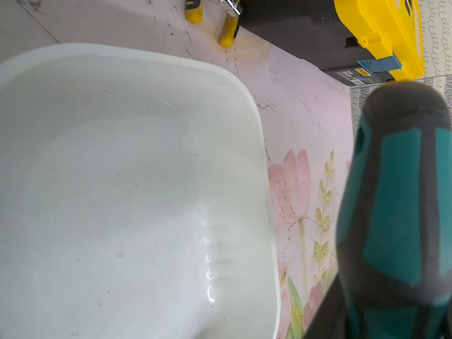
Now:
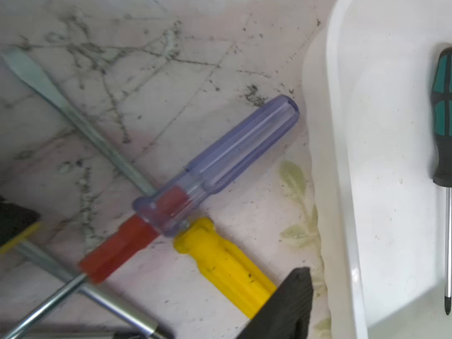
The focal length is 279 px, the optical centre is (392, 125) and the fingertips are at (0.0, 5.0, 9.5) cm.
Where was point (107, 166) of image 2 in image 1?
out of view
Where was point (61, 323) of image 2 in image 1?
out of view
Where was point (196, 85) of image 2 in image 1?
out of view
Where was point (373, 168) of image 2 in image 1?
[71, 249]
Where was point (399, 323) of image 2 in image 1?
out of view
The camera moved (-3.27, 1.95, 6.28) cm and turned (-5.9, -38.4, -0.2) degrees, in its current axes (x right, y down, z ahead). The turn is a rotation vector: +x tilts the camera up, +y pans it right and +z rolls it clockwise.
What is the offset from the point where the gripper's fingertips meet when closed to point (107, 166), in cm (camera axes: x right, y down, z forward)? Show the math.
Same point in image 1: out of view, so can't triangulate
Estimated depth ≈ 12.6 cm
Right of the camera = (x − centre x) × depth / focal length = (107 − 392) × 12.6 / 279 = -12.9 cm
Down from the camera = (y − centre y) × depth / focal length = (166 − 125) × 12.6 / 279 = 1.9 cm
From the fingertips = (right, down, depth) − fingertips = (-12.9, 1.9, 12.6) − (0.0, 5.0, 9.5) = (-12.9, -3.1, 3.1) cm
Between the fingers? no
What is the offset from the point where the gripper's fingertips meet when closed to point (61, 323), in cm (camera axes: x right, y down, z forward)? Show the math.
Same point in image 1: out of view, so can't triangulate
Estimated depth ≈ 11.6 cm
Right of the camera ≈ -13.8 cm
Down from the camera ≈ 7.8 cm
From the fingertips = (right, down, depth) − fingertips = (-13.8, 7.8, 11.6) − (0.0, 5.0, 9.5) = (-13.8, 2.8, 2.1) cm
Between the fingers? no
